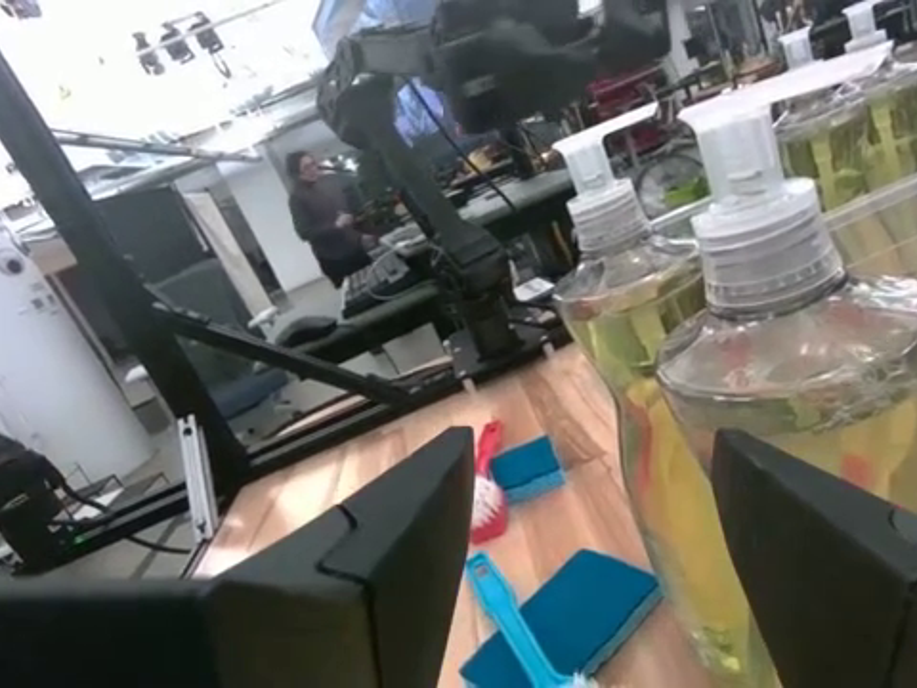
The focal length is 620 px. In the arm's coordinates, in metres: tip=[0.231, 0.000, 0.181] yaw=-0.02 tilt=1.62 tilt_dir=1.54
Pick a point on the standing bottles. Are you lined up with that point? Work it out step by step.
Standing bottles: pixel (786, 383)
Where the gripper would land if lowered vertically: below the picture
Gap right in the picture ≈ 0.040 m
Gap up in the picture ≈ 0.023 m
Picture right, in the arm's axes = (cos(yaw), sin(yaw)) = (cos(-0.02), sin(-0.02)) = (1.000, -0.020)
Picture up, in the arm's axes = (-sin(yaw), cos(yaw)) = (0.020, 1.000)
Move = gap right * picture right + gap up * picture up = 0.040 * (1.000, -0.020) + 0.023 * (0.020, 1.000) = (0.040, 0.022) m
New position = tip + move = (0.231, 0.000) + (0.040, 0.022) = (0.271, 0.022) m
Distance to move = sqrt(0.040^2 + 0.022^2) = 0.046 m
Lined up (within 0.02 m)? 0.046 >= 0.02, so no
